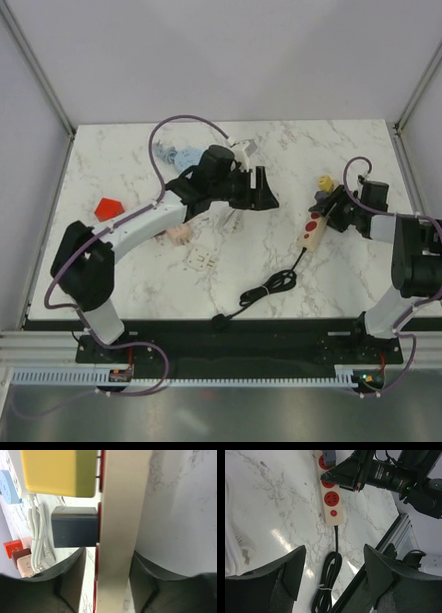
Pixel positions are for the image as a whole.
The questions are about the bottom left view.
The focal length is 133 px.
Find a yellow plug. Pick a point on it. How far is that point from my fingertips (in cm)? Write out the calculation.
Where the fingertips would meet: pixel (106, 550), depth ≈ 14.9 cm
Yellow plug: pixel (57, 472), depth ≈ 8.4 cm
Forward = object depth - fingertip depth = 8.4 - 14.9 = -6.5 cm
Right of the fingertips ≈ -3.0 cm
Down from the fingertips ≈ -5.9 cm
Distance = sqrt(forward^2 + right^2 + down^2) = sqrt((-6.5)^2 + (-3.0)^2 + (-5.9)^2) = 9.3 cm
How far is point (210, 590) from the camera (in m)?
0.03
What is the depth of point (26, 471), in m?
0.08
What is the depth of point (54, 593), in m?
0.06
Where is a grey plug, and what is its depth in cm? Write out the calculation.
Pixel: (74, 526)
Edge pixels: (52, 527), (99, 525)
Apparent span = sqrt((99 - 52)^2 + (527 - 525)^2) = 47 px
Physical span ≈ 3.4 cm
Depth = focal length * physical span / apparent span = 133 * 3.4 / 47 = 9.6 cm
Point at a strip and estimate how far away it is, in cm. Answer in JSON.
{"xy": [118, 535], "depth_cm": 10.1}
